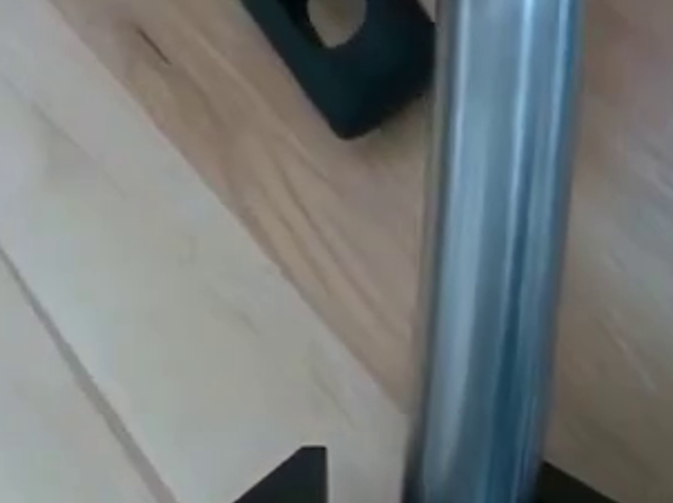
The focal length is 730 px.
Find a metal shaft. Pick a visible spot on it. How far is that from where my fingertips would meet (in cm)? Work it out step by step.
Where the fingertips would meet: pixel (419, 478), depth: about 10.9 cm
Metal shaft: pixel (491, 285), depth: about 7.8 cm
Ahead = object depth - fingertip depth = 7.8 - 10.9 = -3.1 cm
Right of the fingertips: about 0.5 cm
Down from the fingertips: about -2.6 cm
Total distance = sqrt(ahead^2 + right^2 + down^2) = sqrt((-3.1)^2 + 0.5^2 + (-2.6)^2) = 4.1 cm
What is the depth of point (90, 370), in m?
0.14
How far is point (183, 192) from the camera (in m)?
0.13
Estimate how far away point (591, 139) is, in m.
0.11
